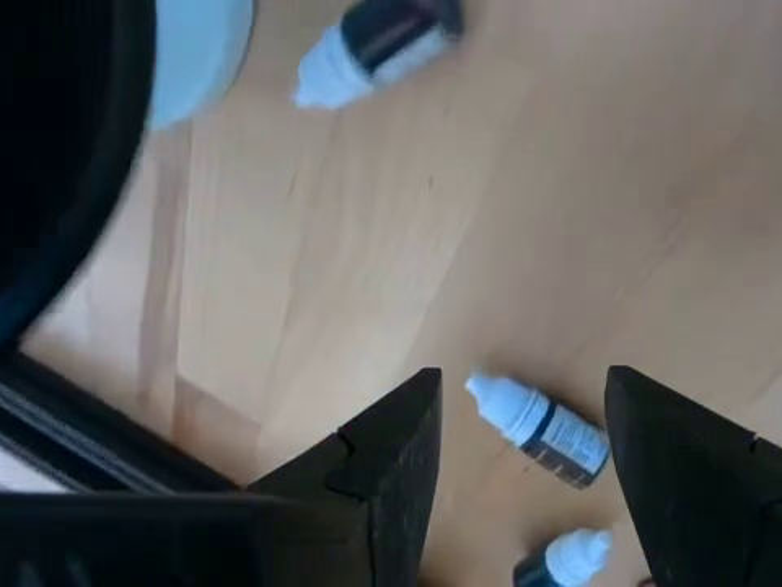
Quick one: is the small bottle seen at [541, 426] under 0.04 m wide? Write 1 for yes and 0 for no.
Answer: 1
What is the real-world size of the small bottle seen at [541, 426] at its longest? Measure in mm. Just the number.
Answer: 49
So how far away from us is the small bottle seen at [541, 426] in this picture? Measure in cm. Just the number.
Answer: 15.8
